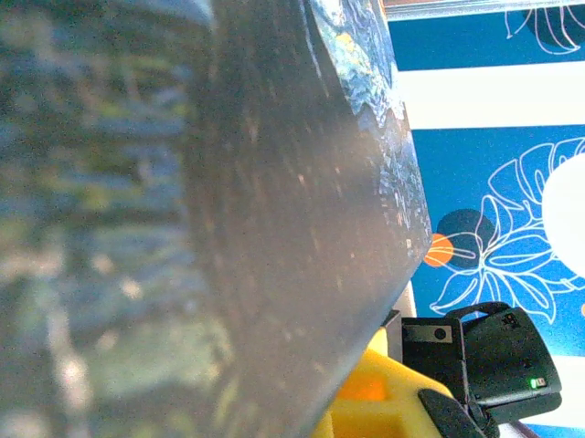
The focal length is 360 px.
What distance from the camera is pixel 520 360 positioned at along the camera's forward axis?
0.225 m

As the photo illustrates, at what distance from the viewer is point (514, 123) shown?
2.121 ft

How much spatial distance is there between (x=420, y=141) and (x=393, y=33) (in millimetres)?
213

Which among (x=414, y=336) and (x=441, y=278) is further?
(x=441, y=278)

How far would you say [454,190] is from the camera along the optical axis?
2.171 ft

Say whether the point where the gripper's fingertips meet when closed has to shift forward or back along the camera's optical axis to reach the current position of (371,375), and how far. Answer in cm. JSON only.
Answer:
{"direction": "back", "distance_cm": 2.3}

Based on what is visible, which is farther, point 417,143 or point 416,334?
point 417,143

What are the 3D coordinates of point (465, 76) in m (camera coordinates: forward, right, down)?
(0.657, 0.318, -0.263)

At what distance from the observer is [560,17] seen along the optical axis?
63.1 centimetres

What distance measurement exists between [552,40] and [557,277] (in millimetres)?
424

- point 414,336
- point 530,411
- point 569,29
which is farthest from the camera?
point 569,29

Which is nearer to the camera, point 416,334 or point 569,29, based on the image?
point 416,334

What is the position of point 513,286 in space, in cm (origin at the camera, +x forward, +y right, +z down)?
(64.7, 40.0, 12.5)

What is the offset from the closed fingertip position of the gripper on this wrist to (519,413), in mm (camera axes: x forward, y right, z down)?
(145, 150, 96)

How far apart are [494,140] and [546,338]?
369 millimetres

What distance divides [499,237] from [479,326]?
18.88 inches

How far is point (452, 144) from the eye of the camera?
66.2 cm

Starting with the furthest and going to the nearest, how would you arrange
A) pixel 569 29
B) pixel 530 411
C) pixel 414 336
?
pixel 569 29, pixel 530 411, pixel 414 336

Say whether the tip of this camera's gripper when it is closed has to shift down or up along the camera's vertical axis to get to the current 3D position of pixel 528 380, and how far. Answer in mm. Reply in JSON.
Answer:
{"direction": "down", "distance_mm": 66}

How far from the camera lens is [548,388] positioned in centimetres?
22.0

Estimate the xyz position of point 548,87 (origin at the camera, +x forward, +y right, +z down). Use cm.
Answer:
(63.7, 45.9, -23.6)

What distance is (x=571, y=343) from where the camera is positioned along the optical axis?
633 millimetres

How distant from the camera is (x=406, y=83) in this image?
672 millimetres

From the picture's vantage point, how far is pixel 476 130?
0.656 metres

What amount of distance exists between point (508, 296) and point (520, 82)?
0.388m

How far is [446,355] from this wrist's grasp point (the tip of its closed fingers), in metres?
0.132

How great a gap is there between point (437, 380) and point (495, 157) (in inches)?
23.01
